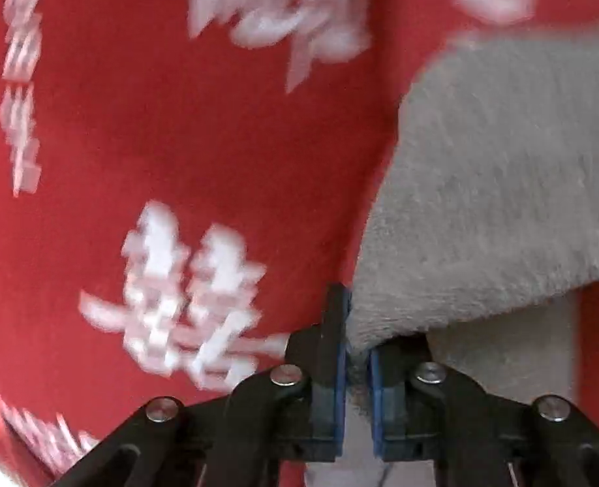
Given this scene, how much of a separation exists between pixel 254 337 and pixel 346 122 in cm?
21.9

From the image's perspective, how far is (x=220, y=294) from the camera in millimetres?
362

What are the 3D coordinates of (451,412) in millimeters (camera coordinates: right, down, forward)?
(27, 32, 66)

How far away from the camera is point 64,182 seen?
0.300m

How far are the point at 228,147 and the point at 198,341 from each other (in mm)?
193

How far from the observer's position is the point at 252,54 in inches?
10.31

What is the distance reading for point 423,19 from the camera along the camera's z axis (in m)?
0.222

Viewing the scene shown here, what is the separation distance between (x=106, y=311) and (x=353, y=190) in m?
0.264

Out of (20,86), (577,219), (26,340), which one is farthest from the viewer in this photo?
(26,340)

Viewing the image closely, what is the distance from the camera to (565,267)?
98 mm

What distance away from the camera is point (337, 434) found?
72mm

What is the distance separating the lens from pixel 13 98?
26.3 centimetres

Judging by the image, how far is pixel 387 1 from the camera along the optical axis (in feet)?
0.823

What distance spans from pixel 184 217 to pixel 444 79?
240mm

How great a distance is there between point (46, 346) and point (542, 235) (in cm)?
46.5

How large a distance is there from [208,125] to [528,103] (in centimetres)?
23.1

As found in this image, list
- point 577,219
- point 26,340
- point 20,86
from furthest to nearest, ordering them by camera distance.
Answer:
1. point 26,340
2. point 20,86
3. point 577,219

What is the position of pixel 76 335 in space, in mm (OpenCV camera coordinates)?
(-236, 102, 370)

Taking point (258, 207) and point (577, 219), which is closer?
point (577, 219)

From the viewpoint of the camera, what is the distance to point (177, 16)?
0.240 metres

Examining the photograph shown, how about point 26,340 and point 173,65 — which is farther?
point 26,340

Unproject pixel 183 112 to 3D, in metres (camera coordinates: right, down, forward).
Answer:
(-0.089, -0.095, 0.281)
